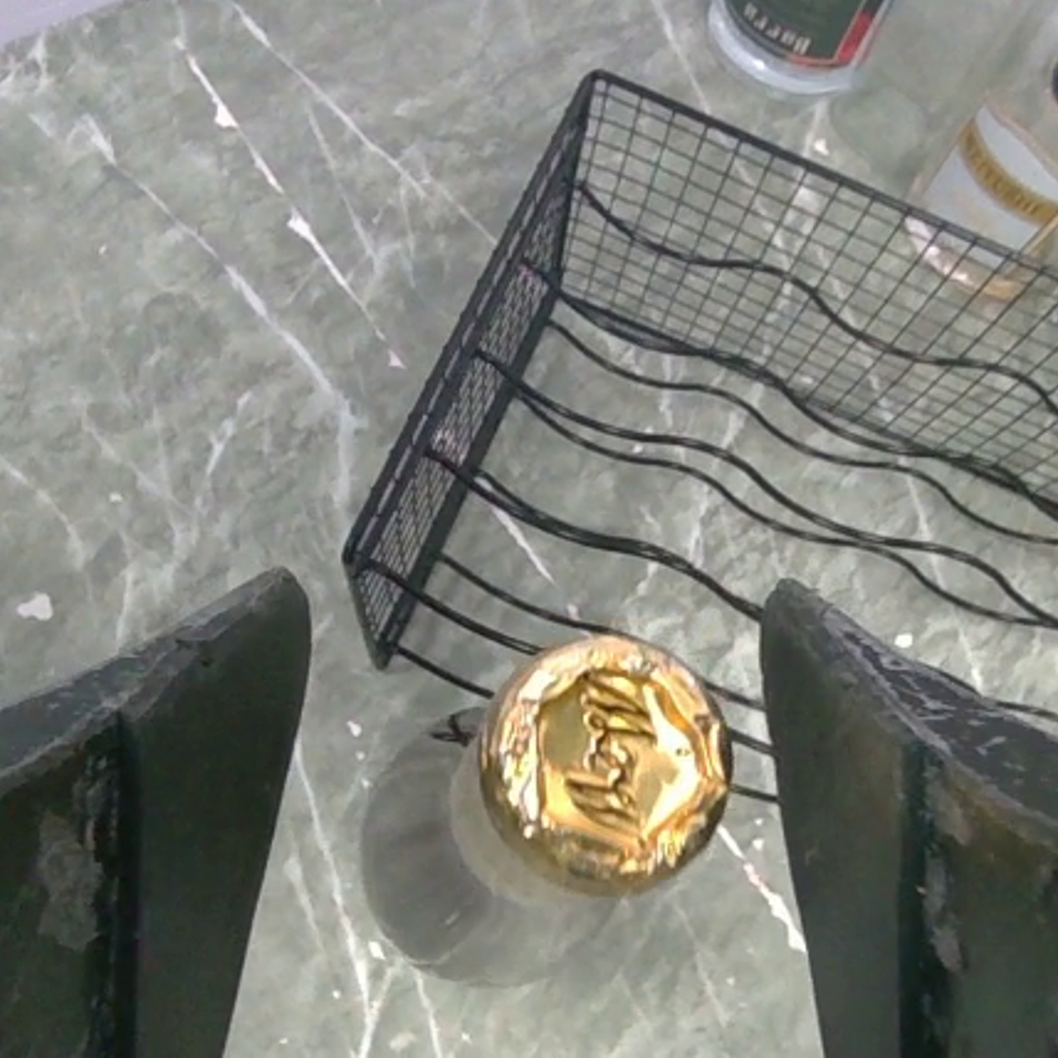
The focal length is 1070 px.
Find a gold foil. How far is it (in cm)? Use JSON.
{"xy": [604, 750], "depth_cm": 11.5}
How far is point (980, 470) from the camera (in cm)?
50.6
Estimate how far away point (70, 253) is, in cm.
48.3
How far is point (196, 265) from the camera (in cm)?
49.0
